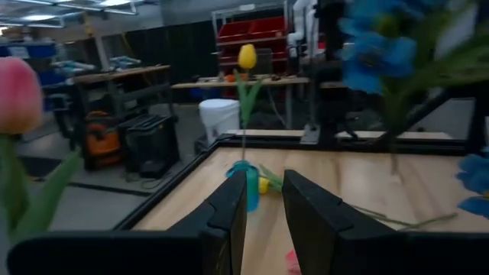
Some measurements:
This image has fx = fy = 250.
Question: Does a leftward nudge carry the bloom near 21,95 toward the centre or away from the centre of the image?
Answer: away from the centre

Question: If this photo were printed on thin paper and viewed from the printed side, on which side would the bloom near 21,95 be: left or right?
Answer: left

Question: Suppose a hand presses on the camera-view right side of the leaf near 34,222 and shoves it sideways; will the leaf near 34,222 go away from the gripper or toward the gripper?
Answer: away from the gripper

